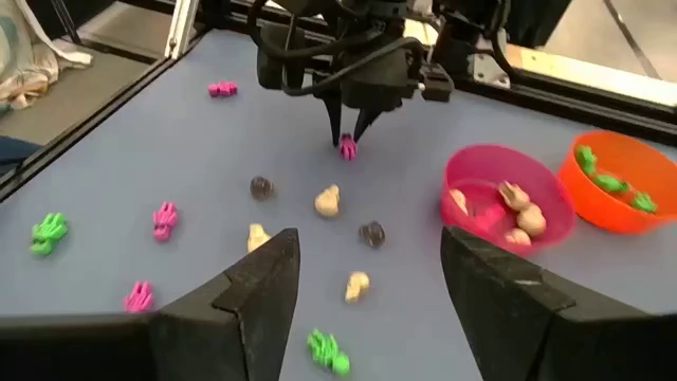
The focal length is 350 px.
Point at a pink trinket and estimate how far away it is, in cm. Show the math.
Pixel: (140, 300)
Opposite edges: (126, 297), (152, 297)
Apparent span = 152 - 126 = 26 px
Real span ~ 1.8 cm
Distance from the camera = focal length * real span / apparent span = 350 * 1.8 / 26 = 24.2 cm
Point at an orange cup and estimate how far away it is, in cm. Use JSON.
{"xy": [628, 159], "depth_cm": 38.2}
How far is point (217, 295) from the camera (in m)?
0.064
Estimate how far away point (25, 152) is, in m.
0.335
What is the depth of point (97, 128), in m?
0.369
